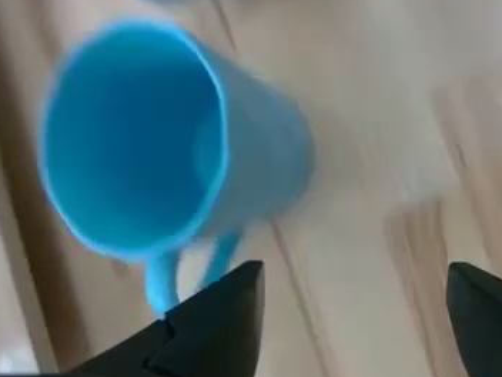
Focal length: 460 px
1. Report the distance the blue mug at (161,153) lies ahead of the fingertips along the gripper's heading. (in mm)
The forward offset of the blue mug at (161,153) from the gripper's fingertips along the tool axis is 131 mm.
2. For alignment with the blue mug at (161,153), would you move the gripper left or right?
The blue mug at (161,153) lies to the gripper's left.
